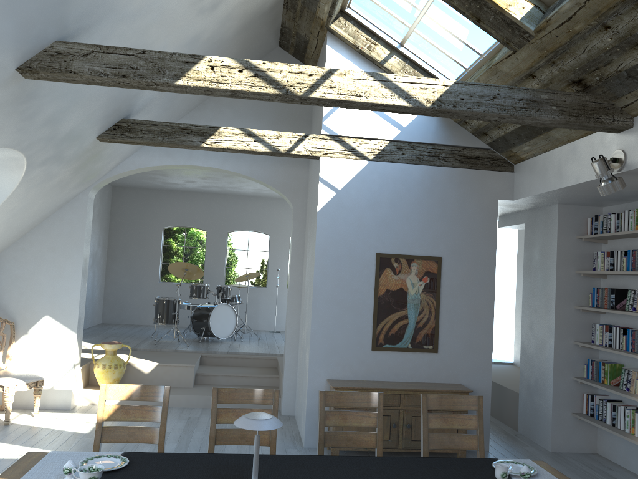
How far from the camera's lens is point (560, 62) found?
4249mm

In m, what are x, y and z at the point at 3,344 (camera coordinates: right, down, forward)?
(-3.72, 1.24, 6.52)

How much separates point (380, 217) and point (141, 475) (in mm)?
3844

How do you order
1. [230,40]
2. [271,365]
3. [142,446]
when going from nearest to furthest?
[142,446], [230,40], [271,365]

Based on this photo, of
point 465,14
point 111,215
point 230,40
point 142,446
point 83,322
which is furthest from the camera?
point 111,215

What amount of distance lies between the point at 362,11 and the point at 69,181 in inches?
148

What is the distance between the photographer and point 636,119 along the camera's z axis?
4.27 metres

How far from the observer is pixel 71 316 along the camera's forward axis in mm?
6799

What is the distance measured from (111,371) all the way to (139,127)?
325cm

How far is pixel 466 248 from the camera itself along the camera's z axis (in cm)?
613

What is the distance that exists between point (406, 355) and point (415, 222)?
1.45m

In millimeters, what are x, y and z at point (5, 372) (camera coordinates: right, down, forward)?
(-3546, 1500, 6258)

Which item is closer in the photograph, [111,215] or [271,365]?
[271,365]

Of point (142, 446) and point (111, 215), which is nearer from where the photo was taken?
point (142, 446)

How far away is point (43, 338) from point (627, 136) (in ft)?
21.6

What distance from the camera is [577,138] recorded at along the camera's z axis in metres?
5.03

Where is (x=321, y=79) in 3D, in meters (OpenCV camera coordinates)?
(0.02, -1.16, 4.02)

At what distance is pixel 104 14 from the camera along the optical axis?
3935 millimetres

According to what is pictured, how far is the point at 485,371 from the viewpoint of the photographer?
608cm

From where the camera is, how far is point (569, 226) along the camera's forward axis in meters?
6.29

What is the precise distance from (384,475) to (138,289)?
32.3 feet

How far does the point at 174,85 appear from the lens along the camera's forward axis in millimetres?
3915

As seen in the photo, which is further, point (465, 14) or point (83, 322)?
point (83, 322)
